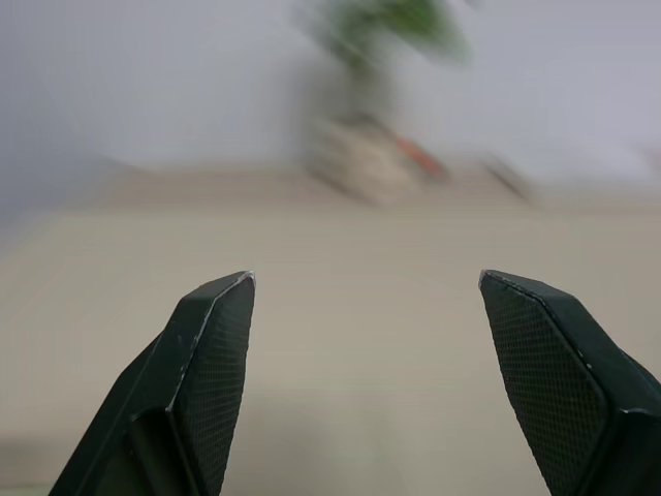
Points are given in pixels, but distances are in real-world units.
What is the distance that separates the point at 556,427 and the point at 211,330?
62 millimetres

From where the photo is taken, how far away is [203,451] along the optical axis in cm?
6.6

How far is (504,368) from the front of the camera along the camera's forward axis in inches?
3.65

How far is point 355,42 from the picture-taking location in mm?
469

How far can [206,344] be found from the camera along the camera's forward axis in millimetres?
69

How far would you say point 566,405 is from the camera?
67mm

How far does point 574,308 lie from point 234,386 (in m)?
0.067

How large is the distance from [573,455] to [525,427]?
0.67 inches

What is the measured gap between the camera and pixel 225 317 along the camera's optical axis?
80 mm

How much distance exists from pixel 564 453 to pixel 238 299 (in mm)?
67

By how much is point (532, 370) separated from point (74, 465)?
77 millimetres

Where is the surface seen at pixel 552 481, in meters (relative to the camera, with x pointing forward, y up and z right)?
(0.072, -0.041, 0.039)

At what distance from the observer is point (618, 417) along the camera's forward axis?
0.057 metres

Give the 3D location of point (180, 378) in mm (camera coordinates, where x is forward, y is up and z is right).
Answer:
(61, -19, -22)

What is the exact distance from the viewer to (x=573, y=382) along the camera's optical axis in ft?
0.214

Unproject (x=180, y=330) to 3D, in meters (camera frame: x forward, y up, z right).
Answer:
(0.069, -0.014, -0.025)

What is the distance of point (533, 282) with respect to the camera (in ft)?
0.283
